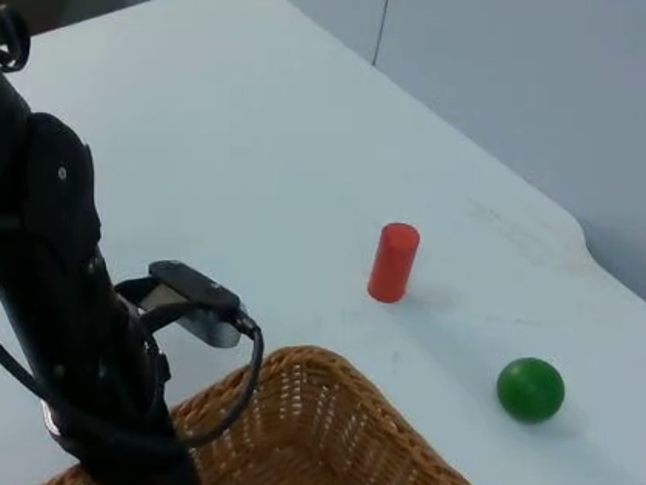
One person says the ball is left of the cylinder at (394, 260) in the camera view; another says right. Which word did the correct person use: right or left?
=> Right
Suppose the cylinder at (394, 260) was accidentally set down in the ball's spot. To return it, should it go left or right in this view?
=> Left
